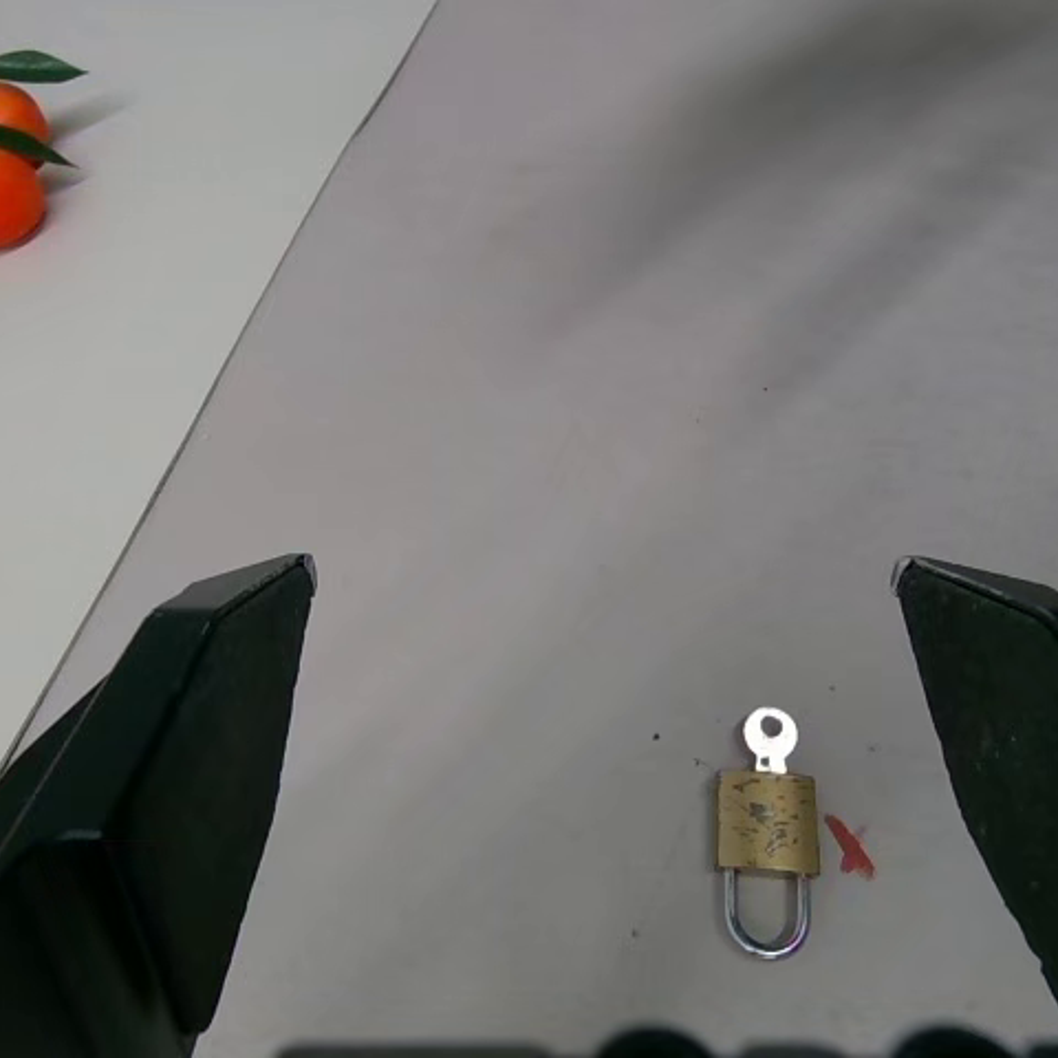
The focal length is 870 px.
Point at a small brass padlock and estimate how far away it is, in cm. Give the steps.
Position in the image: (765, 810)
Edge pixels: (768, 708), (768, 959)
Apparent span = 959 - 708 = 251 px
True span ≈ 5.5 cm
Distance = focal length · true span / apparent span = 870 · 5.5 / 251 = 19.1 cm
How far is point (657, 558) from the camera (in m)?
0.236
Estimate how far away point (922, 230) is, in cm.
29.6
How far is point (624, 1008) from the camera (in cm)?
17.9
